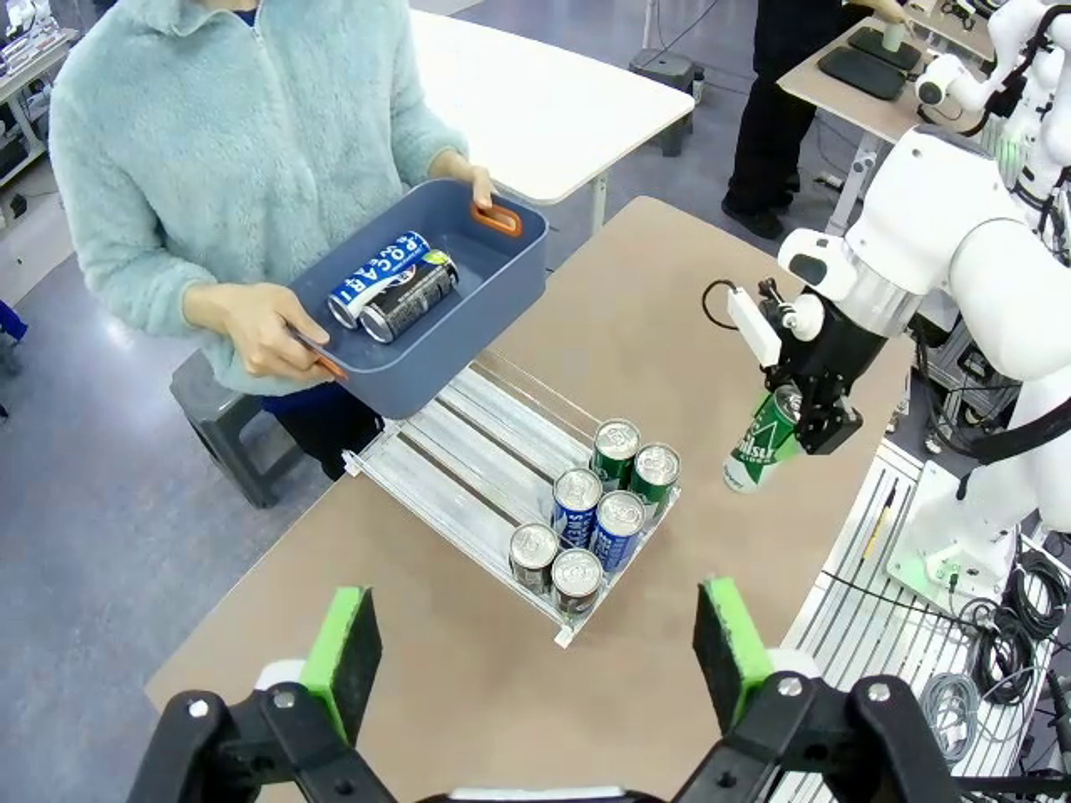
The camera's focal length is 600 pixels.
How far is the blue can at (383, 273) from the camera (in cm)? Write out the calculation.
Physical span ≈ 13.8 cm
Endpoints: (335, 318), (422, 238)
Span in the image = sqrt((422 - 335)^2 + (318 - 238)^2) = 118 px
Distance from the camera = focal length * physical span / span in the image = 600 * 13.8 / 118 = 70.2 cm
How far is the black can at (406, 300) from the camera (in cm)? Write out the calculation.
Physical span ≈ 12.2 cm
Endpoints: (369, 331), (452, 262)
Span in the image = sqrt((452 - 369)^2 + (331 - 262)^2) = 108 px
Distance from the camera = focal length * physical span / span in the image = 600 * 12.2 / 108 = 67.8 cm
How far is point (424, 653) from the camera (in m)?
0.673
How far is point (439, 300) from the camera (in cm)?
67.8
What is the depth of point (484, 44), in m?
1.524
